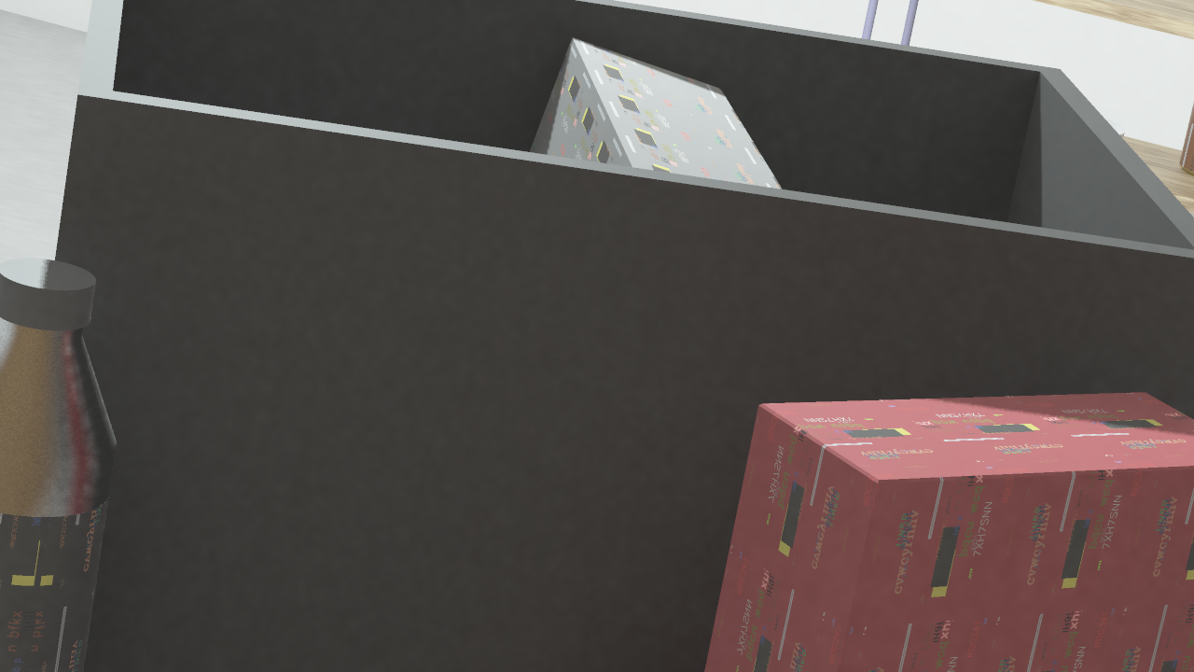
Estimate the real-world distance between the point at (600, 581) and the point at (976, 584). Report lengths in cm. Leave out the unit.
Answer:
16.6
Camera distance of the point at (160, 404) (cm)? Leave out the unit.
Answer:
114.4
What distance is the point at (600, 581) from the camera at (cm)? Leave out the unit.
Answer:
117.9
